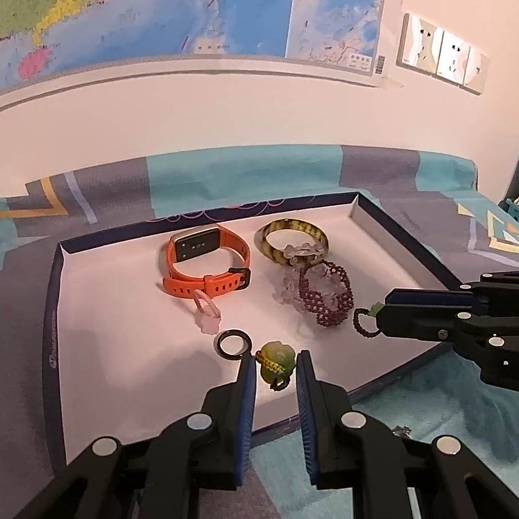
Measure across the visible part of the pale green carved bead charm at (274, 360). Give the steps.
True size ≈ 1.7 cm
Endpoints: (262, 346), (290, 378)
Size in pixels = √((290 − 262)² + (378 − 346)²) = 43 px
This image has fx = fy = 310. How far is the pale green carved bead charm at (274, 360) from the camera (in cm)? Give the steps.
Depth = focal length × true size / size in pixels = 310 × 1.7 / 43 = 12.3 cm
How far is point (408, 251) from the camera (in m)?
0.273
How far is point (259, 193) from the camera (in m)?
0.371
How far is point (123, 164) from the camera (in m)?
0.292
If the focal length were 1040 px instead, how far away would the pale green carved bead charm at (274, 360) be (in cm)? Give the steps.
Depth = focal length × true size / size in pixels = 1040 × 1.7 / 43 = 41.1 cm
